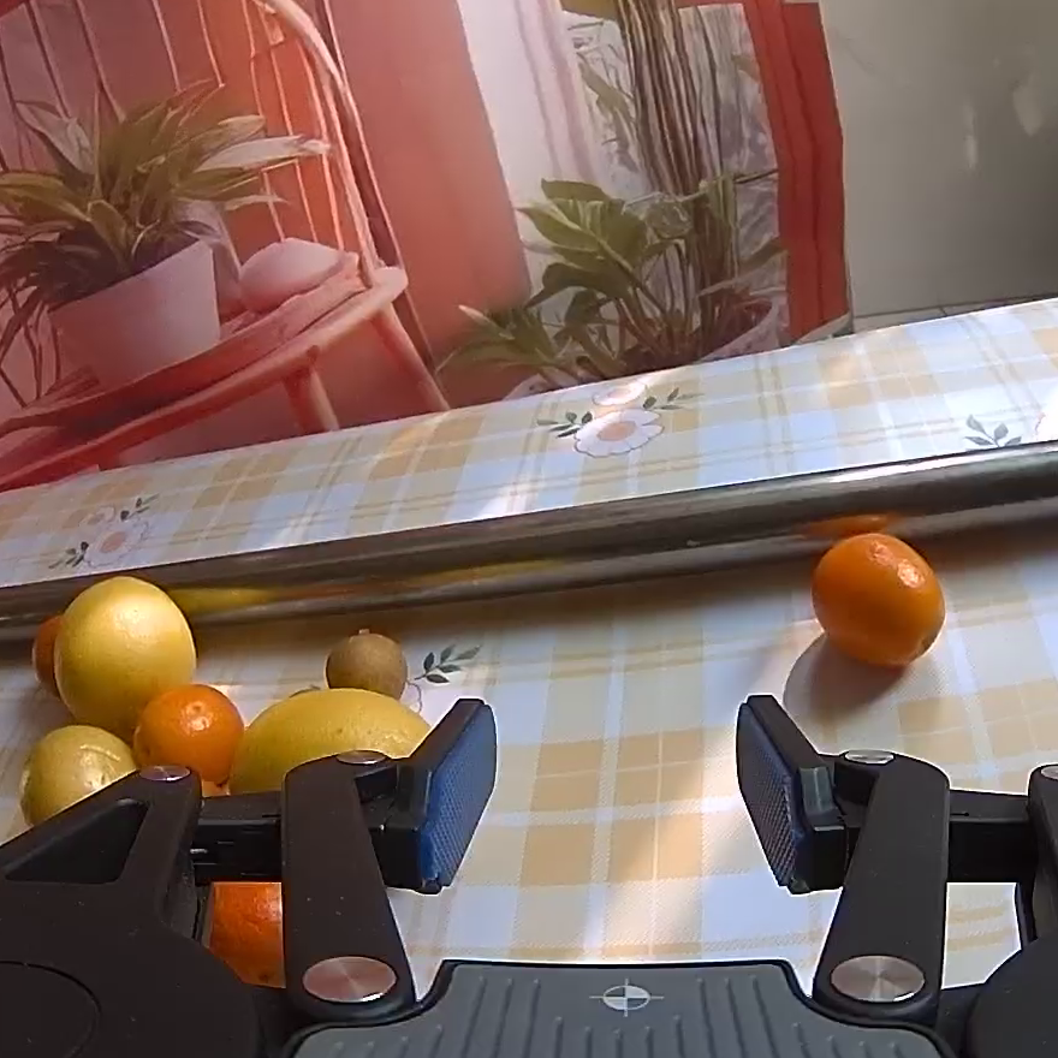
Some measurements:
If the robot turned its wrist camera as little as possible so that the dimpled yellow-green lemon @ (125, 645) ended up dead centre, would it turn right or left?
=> left
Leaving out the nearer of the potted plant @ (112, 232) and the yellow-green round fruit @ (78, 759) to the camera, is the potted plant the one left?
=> yes
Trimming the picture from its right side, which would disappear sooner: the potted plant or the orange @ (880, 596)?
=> the orange
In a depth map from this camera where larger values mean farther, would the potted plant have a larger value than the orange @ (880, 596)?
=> yes
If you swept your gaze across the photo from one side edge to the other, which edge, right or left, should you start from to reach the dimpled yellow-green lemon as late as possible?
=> right
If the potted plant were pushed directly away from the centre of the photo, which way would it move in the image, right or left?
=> left
